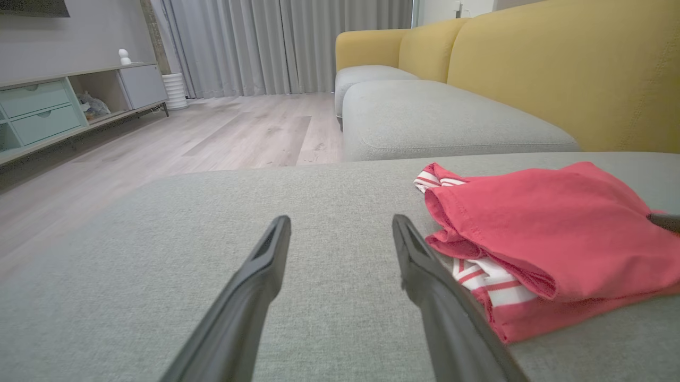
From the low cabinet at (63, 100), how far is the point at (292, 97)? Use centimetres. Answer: about 205.1cm
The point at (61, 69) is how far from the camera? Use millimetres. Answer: about 1737mm
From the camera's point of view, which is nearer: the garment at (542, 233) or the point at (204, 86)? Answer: the garment at (542, 233)
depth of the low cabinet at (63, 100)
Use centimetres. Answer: about 147.5cm
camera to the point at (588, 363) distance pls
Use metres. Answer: about 0.141m
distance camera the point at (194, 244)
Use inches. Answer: about 9.7in
